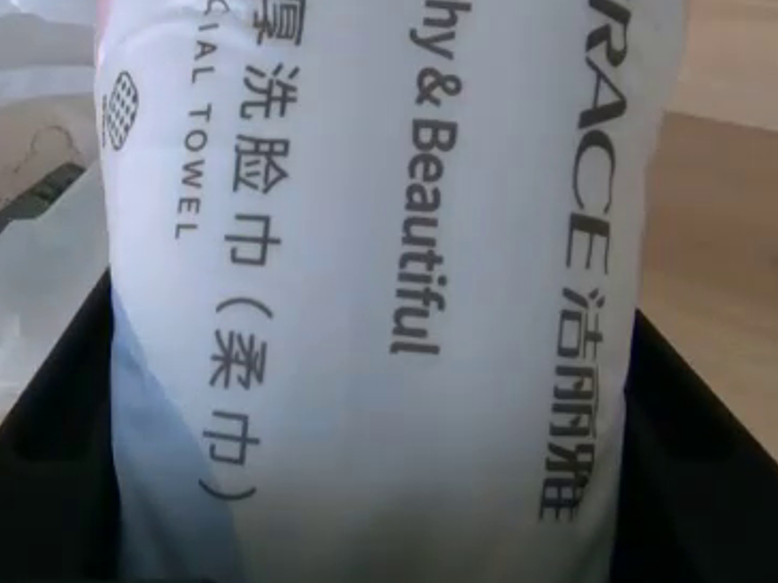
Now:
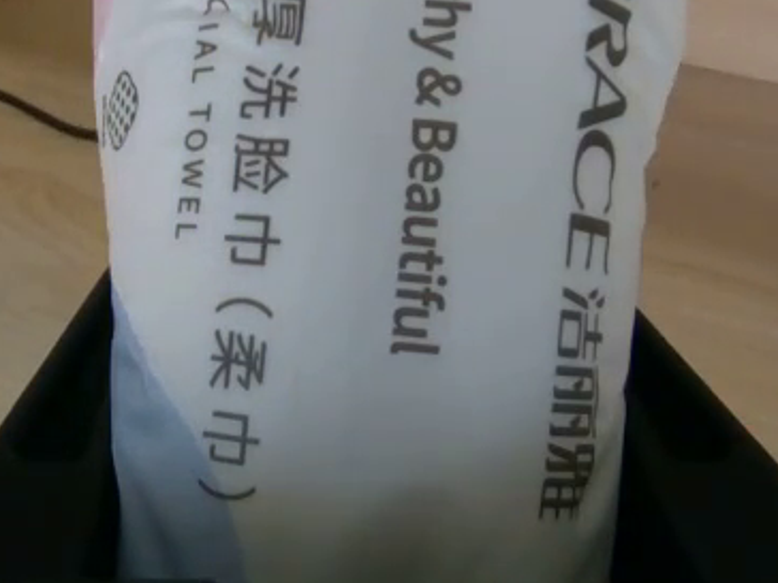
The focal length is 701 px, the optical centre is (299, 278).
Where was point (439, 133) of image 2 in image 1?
moved
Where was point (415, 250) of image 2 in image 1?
moved
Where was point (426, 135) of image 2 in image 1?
moved
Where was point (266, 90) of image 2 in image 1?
moved
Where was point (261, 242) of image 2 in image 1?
moved
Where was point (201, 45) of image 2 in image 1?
moved
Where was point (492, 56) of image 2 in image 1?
moved
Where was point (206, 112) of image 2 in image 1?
moved
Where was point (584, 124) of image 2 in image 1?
moved
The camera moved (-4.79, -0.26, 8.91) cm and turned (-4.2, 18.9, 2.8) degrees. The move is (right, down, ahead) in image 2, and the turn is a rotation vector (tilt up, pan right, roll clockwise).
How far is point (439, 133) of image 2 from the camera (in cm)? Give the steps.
Match in image 1: it moved, so can't triangulate
Depth by eye ≈ 7.8 cm
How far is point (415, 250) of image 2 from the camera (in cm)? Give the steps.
Match in image 1: it moved, so can't triangulate
Depth by eye ≈ 7.7 cm
